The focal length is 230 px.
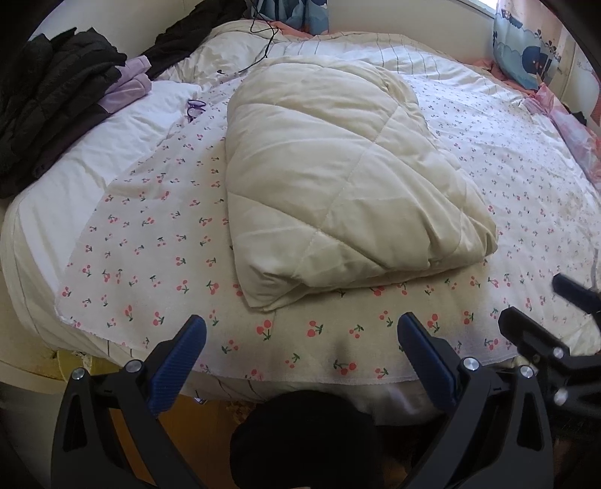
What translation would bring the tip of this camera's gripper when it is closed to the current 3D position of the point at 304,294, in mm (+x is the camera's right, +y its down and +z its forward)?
(2, 0, 58)

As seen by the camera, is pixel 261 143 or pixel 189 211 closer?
pixel 261 143

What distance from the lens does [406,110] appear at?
0.205 m

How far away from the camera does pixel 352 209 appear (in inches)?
5.54

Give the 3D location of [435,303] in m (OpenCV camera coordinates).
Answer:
(0.131, 0.051, 0.196)

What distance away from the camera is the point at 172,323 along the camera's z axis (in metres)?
0.191

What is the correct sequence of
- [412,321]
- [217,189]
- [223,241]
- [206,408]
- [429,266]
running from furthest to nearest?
[206,408], [217,189], [223,241], [429,266], [412,321]

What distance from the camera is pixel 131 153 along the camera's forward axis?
30.2 centimetres

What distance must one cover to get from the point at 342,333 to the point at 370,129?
0.173 meters

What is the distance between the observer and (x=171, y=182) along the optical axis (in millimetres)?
275

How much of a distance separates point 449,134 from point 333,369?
474mm

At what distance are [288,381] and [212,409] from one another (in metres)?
0.620

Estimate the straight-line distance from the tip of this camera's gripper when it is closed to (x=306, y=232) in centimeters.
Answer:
4.9

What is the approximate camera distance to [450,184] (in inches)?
6.65

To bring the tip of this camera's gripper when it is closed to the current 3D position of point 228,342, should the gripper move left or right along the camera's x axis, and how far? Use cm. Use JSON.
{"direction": "left", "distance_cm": 6.3}

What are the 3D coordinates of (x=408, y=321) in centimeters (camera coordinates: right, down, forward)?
(5.1, 3.3, 9.9)

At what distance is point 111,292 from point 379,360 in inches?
11.64

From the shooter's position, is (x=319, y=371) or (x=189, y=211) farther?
(x=189, y=211)

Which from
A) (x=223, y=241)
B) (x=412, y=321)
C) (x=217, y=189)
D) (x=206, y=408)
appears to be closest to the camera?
(x=412, y=321)

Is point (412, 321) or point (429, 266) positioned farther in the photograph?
point (429, 266)

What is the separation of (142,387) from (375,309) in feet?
0.603

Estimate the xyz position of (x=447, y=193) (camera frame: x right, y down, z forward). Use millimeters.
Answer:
(127, -51, 167)

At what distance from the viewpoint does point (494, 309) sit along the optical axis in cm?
18.3

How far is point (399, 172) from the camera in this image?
0.152 m

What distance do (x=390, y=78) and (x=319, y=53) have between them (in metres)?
0.580

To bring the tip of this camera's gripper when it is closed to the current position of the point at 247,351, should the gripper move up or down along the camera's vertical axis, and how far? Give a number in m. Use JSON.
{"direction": "down", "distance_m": 0.049}

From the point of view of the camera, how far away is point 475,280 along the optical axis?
0.205 metres
